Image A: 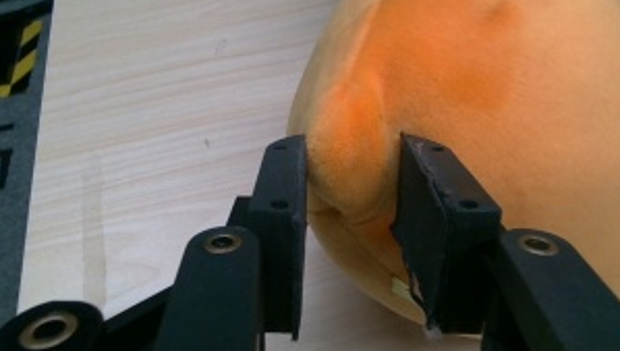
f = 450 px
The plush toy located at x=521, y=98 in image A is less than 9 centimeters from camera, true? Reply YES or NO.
NO
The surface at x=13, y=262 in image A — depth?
about 93.0 centimeters
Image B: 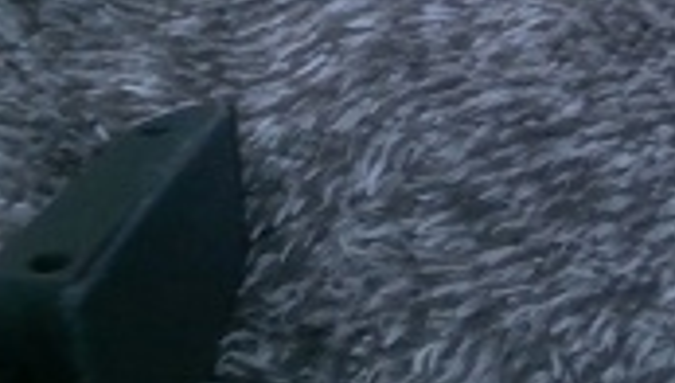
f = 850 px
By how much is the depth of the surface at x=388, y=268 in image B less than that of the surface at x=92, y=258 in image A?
11.3 centimeters
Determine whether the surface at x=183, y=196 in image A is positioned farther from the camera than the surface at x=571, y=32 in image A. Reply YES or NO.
YES
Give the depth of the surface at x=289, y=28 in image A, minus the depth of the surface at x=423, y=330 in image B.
20.8 centimeters
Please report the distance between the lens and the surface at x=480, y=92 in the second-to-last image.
about 10.1 centimeters
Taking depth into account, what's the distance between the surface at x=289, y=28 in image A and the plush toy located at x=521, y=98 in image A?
about 21.3 centimeters
